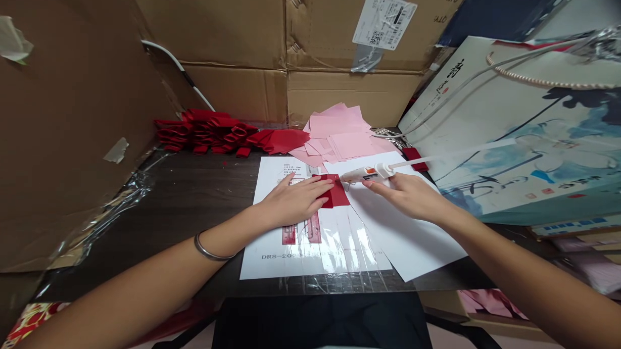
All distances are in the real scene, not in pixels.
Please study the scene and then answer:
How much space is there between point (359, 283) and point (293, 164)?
0.29 meters

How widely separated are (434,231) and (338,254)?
17.7cm

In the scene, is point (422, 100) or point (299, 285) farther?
point (422, 100)

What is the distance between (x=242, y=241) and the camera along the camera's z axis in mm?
206

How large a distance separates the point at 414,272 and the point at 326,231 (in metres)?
0.14

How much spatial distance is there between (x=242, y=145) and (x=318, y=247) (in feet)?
1.04

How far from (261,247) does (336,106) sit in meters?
0.45

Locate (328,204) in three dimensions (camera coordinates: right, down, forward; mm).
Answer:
(33, 74, 300)

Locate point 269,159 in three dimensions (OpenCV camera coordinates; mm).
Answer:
(-98, -45, 377)

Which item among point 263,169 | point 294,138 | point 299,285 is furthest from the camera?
point 294,138

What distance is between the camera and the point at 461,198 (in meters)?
0.31

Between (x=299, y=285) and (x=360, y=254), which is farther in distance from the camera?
(x=360, y=254)

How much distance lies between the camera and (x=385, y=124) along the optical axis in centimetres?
51.8

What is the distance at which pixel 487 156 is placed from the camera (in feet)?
0.90

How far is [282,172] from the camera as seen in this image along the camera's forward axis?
0.35 meters

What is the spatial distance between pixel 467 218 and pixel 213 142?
1.561 feet

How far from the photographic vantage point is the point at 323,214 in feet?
0.94

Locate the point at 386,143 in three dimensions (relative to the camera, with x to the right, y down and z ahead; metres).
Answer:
(0.203, -0.111, 0.440)

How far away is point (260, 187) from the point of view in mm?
319

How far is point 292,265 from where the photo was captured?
22.4 cm

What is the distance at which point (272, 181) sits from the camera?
1.082ft

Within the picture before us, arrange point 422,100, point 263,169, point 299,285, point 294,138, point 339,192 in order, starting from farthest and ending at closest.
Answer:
point 422,100, point 294,138, point 263,169, point 339,192, point 299,285
